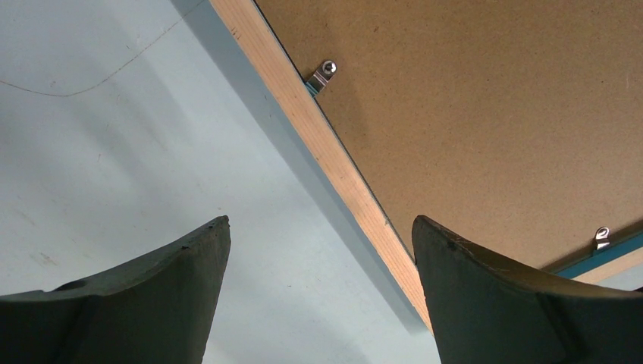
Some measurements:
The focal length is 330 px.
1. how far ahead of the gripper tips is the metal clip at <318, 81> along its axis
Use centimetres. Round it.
6
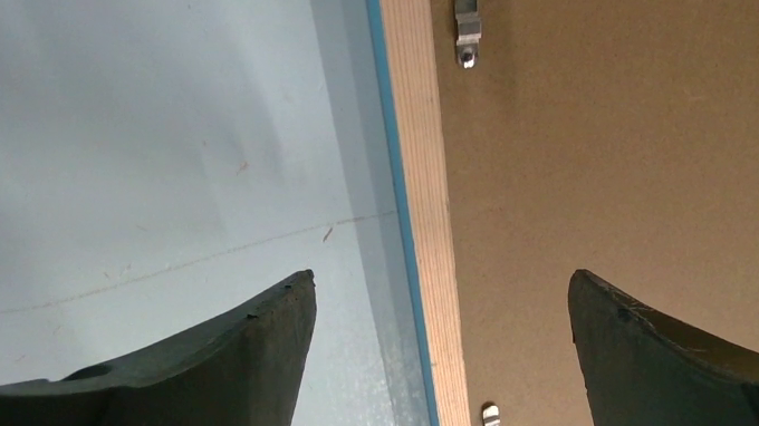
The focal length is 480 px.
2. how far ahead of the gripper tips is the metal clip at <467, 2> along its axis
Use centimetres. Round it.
7
